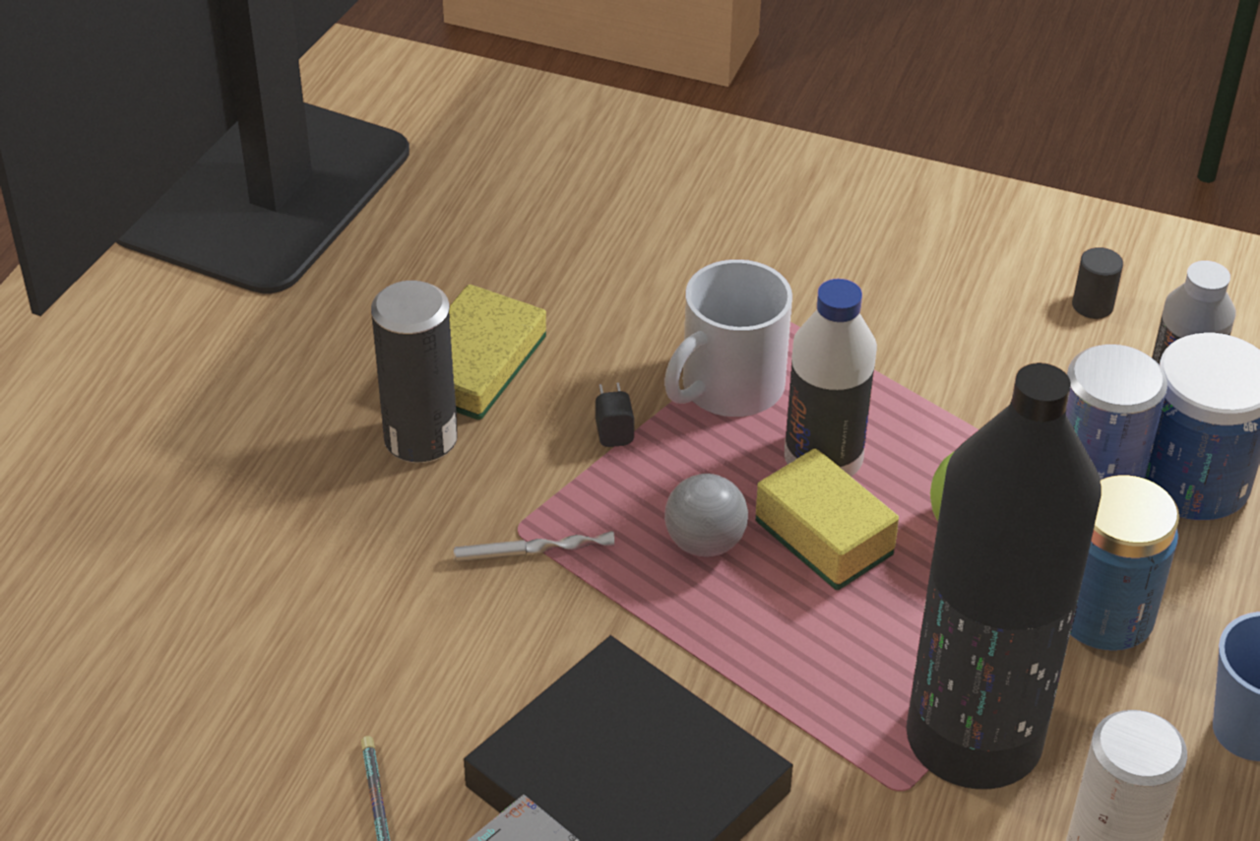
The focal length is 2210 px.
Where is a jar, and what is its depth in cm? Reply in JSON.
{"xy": [1126, 564], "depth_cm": 139.6}
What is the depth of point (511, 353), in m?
1.625
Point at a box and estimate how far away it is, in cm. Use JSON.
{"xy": [629, 757], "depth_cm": 136.0}
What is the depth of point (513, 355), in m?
1.627
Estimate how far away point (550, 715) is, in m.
1.383
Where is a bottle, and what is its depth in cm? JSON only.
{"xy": [832, 379], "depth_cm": 149.7}
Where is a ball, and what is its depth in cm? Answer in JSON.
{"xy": [706, 515], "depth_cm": 147.7}
